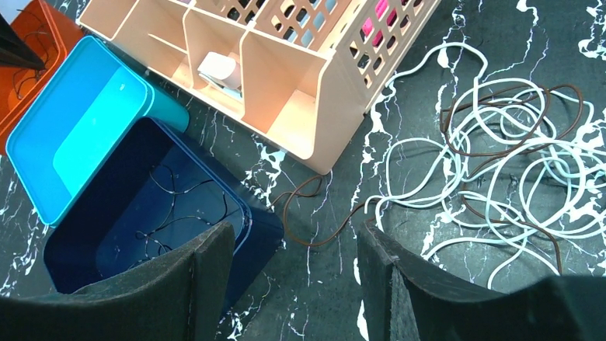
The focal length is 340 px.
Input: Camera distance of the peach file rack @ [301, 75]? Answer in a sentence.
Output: The scene depth at the peach file rack @ [301, 75] is 29 cm.
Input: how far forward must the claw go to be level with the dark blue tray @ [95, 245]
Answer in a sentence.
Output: Looking down the gripper's axis, the fingertips are behind the dark blue tray @ [95, 245] by 12 cm.
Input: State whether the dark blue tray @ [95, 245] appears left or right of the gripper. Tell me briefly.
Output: The dark blue tray @ [95, 245] lies to the gripper's left.
